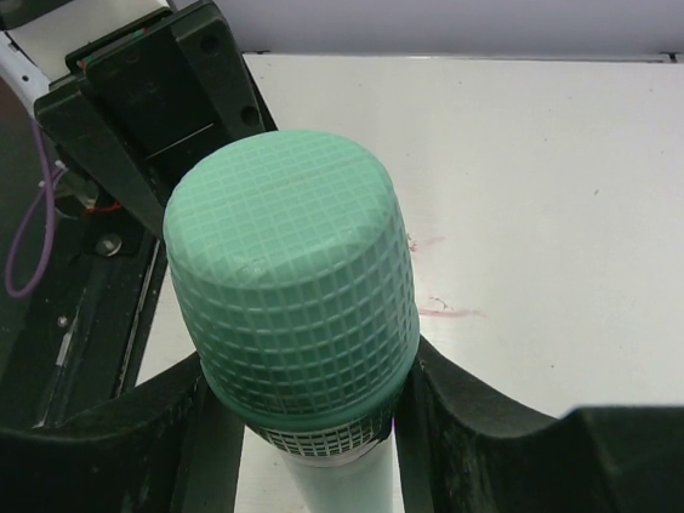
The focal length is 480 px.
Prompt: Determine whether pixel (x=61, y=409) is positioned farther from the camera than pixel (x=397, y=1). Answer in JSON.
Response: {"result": false}

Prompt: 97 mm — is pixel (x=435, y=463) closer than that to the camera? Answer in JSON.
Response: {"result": true}

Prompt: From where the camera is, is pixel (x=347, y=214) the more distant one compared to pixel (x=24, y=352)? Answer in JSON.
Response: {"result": false}

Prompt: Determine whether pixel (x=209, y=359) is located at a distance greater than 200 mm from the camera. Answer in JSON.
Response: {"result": false}

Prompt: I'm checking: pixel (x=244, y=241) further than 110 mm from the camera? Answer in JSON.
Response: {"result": false}

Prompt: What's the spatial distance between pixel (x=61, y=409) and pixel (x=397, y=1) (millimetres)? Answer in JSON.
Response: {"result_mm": 661}

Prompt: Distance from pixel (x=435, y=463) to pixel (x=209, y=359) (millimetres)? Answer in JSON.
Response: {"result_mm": 47}

